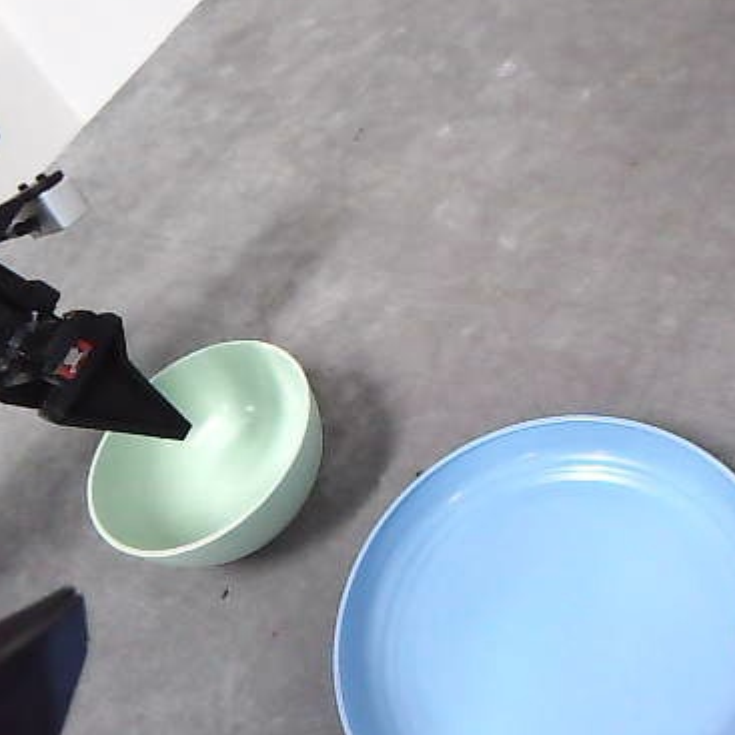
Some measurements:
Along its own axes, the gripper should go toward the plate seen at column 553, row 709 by 2 in right and 7 in down.
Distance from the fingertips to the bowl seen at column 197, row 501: 17 in.
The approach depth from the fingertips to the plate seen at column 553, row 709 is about 8 in.
